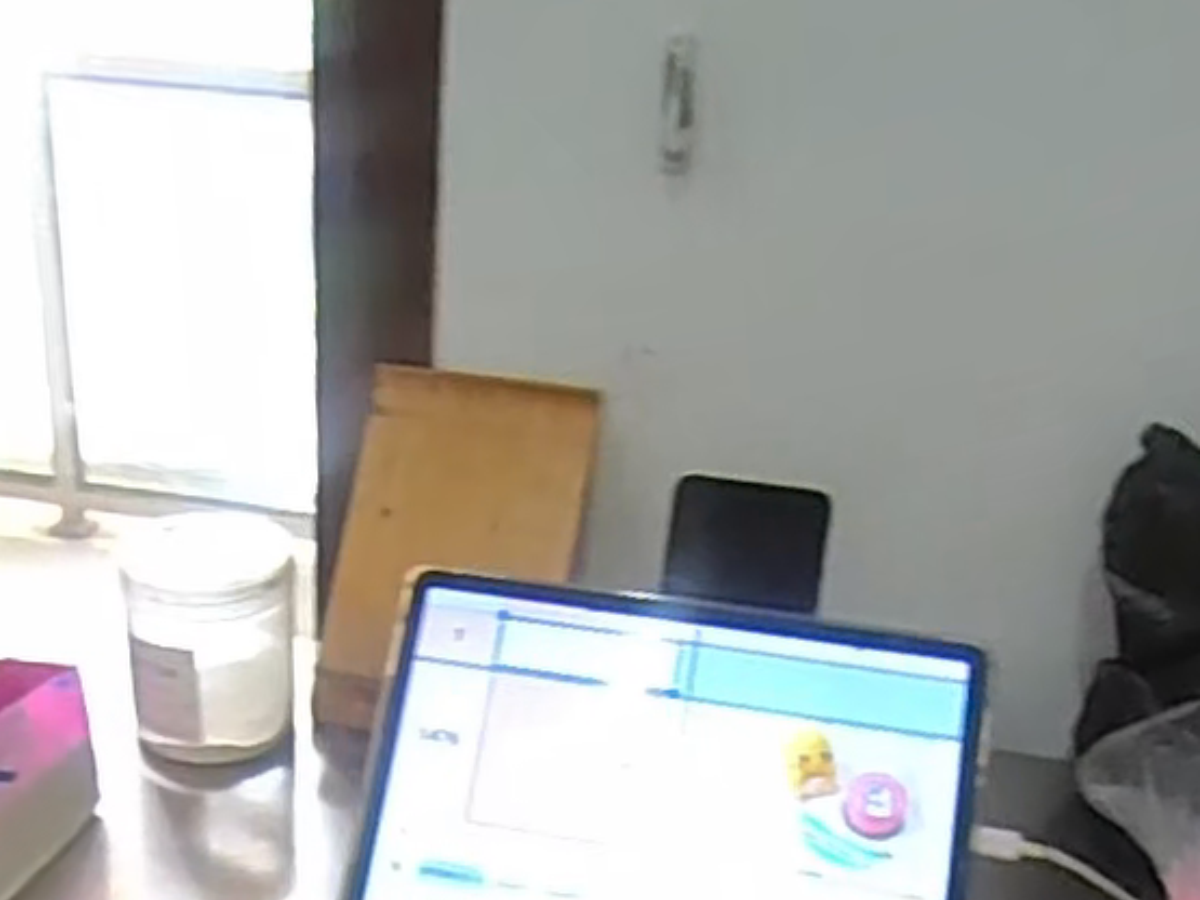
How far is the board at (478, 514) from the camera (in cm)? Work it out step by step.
Edges: (440, 368), (363, 732)
Real size ≈ 20.2 cm
Size in the image = √((440 − 363)² + (732 − 368)²) = 372 px
Focal length ≈ 1400 px
Distance from the camera = focal length × real size ÷ size in the image = 1400 × 20.2 ÷ 372 = 76.0 cm
